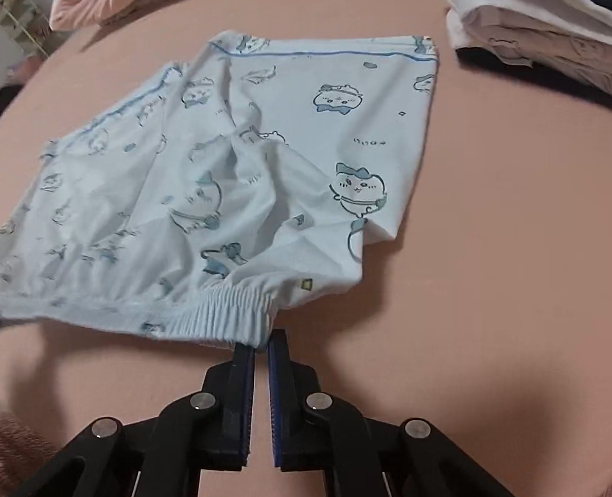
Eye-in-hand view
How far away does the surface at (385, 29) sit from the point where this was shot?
~29.7 cm.

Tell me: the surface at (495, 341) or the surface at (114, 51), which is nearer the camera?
The surface at (495, 341).

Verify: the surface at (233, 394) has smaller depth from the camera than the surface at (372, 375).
Yes.

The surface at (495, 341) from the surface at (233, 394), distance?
~14.2 cm.

